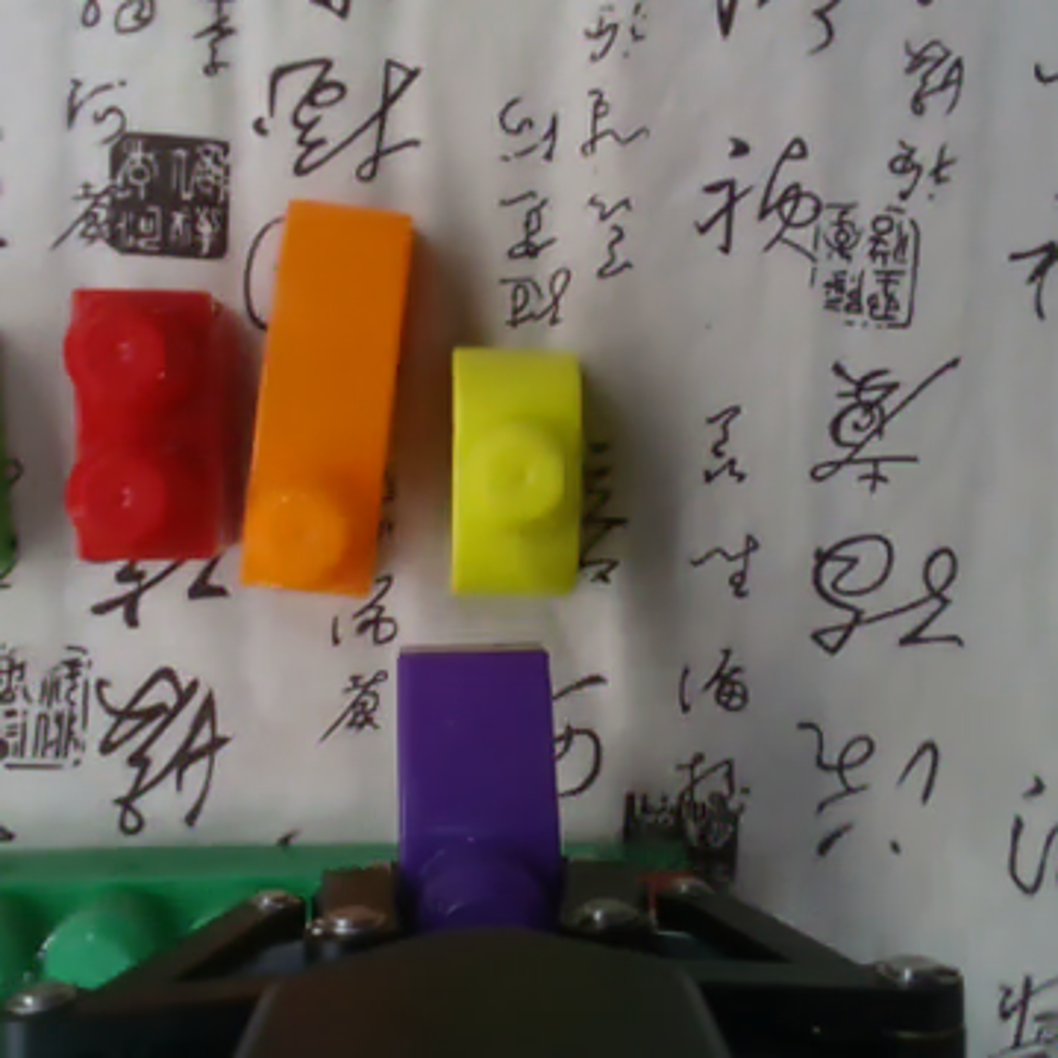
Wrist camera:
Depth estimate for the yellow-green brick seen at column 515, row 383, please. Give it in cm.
31.2
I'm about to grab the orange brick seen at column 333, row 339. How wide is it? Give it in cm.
3.1
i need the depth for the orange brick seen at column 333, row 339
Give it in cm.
30.9
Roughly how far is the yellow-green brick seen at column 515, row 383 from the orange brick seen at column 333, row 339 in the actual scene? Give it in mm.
44
